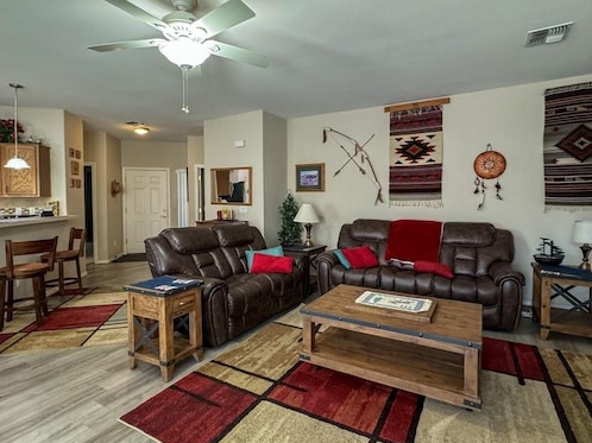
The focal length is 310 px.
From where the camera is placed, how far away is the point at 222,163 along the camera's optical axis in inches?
198

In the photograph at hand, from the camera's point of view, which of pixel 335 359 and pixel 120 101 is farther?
pixel 120 101

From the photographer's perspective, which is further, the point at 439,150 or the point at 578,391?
the point at 439,150

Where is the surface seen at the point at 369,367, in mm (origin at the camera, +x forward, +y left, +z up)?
(2075, -501, -975)

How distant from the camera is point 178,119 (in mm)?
5205

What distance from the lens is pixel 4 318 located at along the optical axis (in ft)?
10.9

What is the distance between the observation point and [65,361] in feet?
8.58

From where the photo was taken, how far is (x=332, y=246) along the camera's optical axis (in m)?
4.80

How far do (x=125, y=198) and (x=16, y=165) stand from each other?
10.2ft

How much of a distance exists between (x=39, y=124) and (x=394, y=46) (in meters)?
5.05

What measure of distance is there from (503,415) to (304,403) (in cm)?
119

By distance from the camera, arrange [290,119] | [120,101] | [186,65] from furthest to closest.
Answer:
[290,119]
[120,101]
[186,65]

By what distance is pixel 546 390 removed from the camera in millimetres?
2004

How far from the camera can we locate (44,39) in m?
2.54

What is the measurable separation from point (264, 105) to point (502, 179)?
324 centimetres

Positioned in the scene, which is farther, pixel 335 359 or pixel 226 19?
pixel 335 359

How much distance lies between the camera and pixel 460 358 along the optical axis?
2156 mm

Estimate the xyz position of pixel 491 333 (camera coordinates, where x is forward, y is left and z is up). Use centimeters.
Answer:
(289, -190, -107)

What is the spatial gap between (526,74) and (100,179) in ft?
23.6

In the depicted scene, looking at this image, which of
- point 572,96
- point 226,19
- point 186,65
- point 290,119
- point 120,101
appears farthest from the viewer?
point 290,119

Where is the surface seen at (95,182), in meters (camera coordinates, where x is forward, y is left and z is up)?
(6.38, 3.97, 0.81)

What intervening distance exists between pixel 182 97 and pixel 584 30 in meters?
4.18

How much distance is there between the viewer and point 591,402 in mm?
1867
